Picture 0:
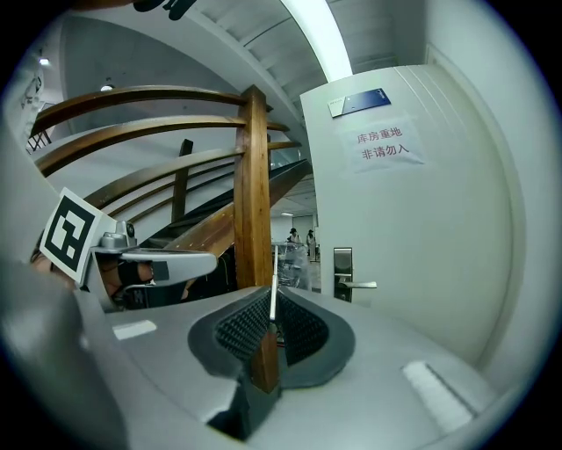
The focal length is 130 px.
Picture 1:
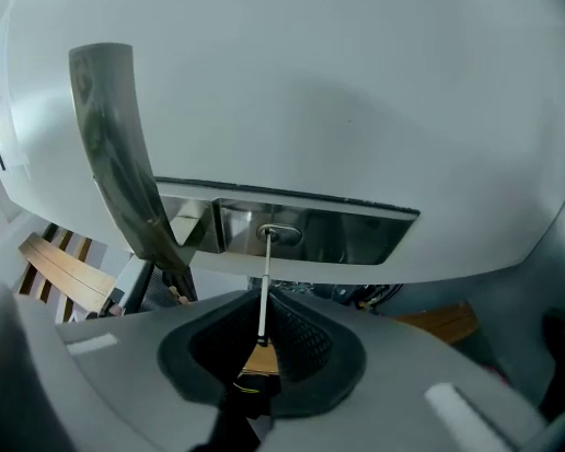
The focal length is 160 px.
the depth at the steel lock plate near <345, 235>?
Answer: 141 mm
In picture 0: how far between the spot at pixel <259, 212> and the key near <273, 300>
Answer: 623 mm
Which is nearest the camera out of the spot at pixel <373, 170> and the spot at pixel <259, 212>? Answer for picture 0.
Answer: the spot at pixel <373, 170>
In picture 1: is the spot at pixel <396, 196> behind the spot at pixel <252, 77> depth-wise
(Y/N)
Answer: Y
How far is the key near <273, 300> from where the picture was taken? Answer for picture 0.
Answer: 97 mm
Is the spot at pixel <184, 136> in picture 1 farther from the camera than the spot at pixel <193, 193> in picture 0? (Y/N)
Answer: N
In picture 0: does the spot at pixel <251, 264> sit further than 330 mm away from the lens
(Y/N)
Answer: Y
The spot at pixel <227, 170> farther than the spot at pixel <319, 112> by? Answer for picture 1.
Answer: 26 mm
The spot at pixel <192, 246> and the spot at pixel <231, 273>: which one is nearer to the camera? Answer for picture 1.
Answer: the spot at pixel <192, 246>
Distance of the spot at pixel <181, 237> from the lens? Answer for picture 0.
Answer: 493 mm
